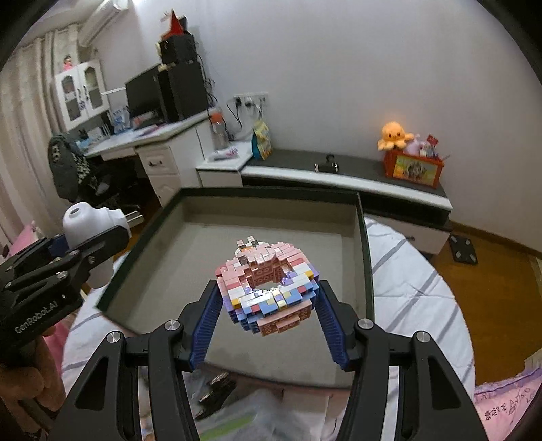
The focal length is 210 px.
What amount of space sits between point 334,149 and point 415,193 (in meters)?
0.578

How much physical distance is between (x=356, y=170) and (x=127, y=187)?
1.795 m

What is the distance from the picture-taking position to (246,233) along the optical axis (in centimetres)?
30.3

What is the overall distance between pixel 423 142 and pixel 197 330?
1263 millimetres

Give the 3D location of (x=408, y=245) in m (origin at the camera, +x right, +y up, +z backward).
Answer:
(0.203, -0.018, -0.250)

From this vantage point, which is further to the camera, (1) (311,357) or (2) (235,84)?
(2) (235,84)

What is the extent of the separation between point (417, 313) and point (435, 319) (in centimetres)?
2.7

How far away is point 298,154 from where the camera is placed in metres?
1.232

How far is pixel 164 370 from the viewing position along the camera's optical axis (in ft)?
0.163

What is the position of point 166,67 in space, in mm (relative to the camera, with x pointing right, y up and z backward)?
(-571, 941, -810)

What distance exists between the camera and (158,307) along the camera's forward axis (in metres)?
0.225

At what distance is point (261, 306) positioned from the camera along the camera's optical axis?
0.092 metres

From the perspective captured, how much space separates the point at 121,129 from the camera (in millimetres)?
1563

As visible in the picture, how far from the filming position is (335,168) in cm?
101.0

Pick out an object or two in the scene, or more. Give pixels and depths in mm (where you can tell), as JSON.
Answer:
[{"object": "white desk", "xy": [159, 149], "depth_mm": 975}, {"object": "low dark-topped bench", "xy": [339, 170], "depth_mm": 1042}, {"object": "box", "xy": [163, 271], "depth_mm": 266}, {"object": "monitor", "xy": [142, 92], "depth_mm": 1118}, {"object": "pink brick ring", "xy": [268, 285]}, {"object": "red tin", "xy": [413, 168], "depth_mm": 864}]

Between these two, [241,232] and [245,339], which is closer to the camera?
[245,339]

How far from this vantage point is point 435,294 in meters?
0.188

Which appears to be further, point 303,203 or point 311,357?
point 303,203
